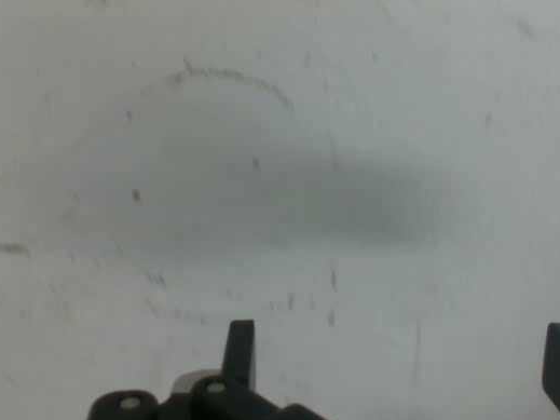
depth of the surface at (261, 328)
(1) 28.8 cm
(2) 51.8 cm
1
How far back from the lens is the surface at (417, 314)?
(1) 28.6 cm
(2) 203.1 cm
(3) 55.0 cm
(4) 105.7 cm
1
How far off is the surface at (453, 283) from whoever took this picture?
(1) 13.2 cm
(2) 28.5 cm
2
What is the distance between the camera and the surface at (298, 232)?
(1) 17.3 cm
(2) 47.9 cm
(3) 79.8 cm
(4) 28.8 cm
4
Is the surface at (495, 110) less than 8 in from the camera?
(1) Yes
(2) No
2
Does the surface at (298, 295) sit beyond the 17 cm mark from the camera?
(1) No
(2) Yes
2
